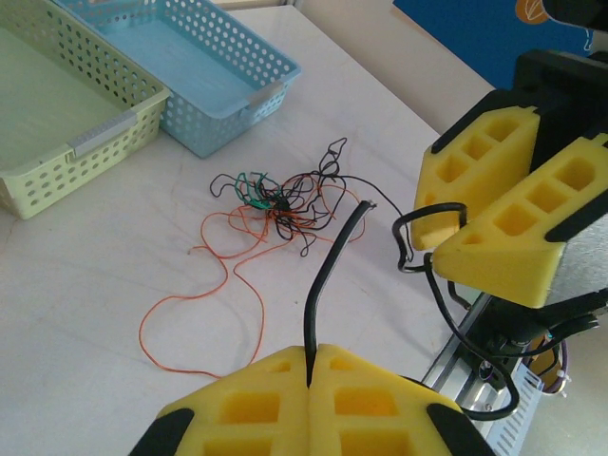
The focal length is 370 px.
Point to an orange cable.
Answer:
(225, 275)

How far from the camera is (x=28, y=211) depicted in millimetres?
370

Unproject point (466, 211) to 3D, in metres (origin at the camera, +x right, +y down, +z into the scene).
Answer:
(0.060, -0.006, 0.138)

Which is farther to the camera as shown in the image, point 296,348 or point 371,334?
point 371,334

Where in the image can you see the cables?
(277, 201)

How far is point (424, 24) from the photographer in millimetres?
725

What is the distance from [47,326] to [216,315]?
0.493 feet

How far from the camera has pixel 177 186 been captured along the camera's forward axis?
46.6cm

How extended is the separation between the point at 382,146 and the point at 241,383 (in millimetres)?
642

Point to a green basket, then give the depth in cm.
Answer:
[96, 142], 37.2 cm

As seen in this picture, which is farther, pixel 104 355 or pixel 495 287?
pixel 104 355

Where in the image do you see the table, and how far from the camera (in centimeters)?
(96, 324), 34.7 centimeters

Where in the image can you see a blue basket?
(214, 100)

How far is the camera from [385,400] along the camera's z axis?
2.77 inches

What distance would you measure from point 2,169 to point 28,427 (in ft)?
0.864

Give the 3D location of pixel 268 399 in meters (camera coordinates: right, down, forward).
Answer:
(-0.007, 0.033, 0.072)

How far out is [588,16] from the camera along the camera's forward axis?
13.0 centimetres

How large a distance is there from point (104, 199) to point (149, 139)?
0.348ft

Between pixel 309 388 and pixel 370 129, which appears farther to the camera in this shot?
pixel 370 129

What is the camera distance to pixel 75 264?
0.370m

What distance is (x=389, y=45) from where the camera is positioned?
2.583ft

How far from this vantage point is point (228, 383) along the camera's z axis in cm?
7.3
